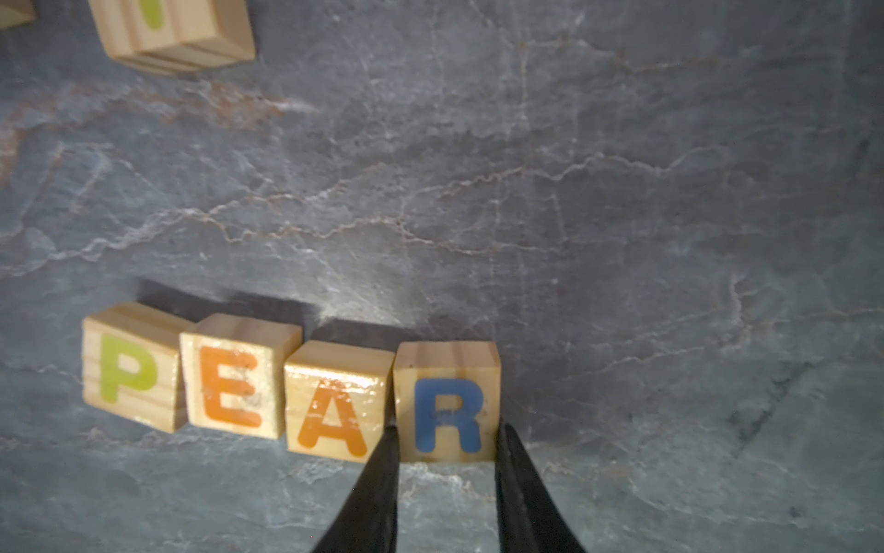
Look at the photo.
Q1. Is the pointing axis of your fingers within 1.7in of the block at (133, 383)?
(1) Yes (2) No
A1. 2

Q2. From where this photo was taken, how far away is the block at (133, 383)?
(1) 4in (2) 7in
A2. 1

